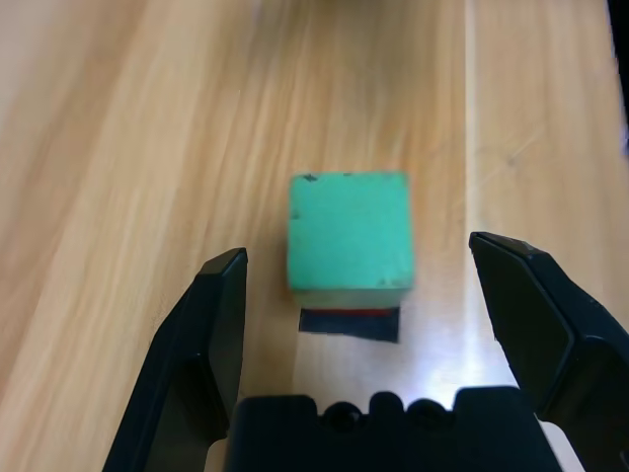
Between the spot at x=284, y=381 and the green block at pixel x=349, y=244, the greater distance from the camera belongs to the spot at x=284, y=381.
Between the spot at x=8, y=188 and the spot at x=153, y=435, the greater distance from the camera belongs to the spot at x=8, y=188.
Between the spot at x=527, y=355 and the spot at x=18, y=132, the greater distance from the camera belongs to the spot at x=18, y=132.
The Euclidean distance from the spot at x=284, y=381 to the green block at pixel x=349, y=244 measures four inches.
